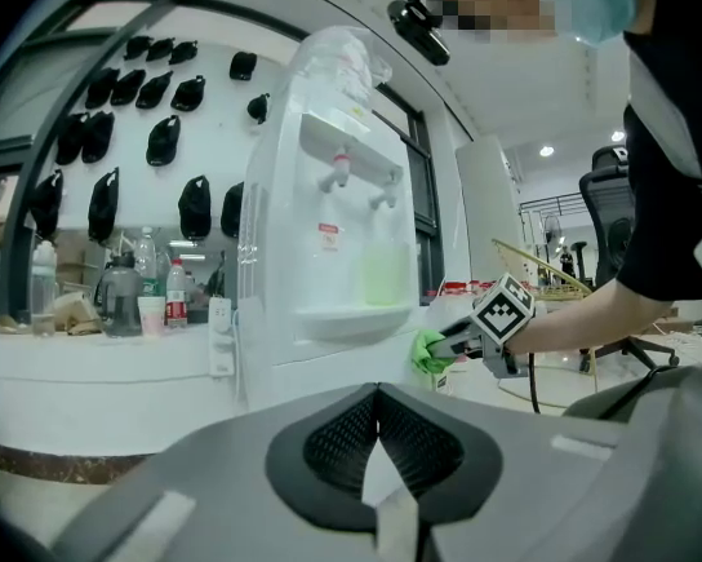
How far away from the viewer does the cloth sit? Answer in cm. Answer in JSON. Answer: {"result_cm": 33}
Distance of the dispenser @ (x=338, y=203) relative to the surface at (x=465, y=135)? Answer in cm. Answer in JSON. Answer: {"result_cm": 294}
Tell me the distance between the camera and the surface at (x=494, y=222). Answer in cm. Answer in JSON. Answer: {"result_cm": 126}
Is the surface at (x=369, y=178) located more distant from the camera compared to the surface at (x=512, y=420)? Answer in JSON. Answer: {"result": true}
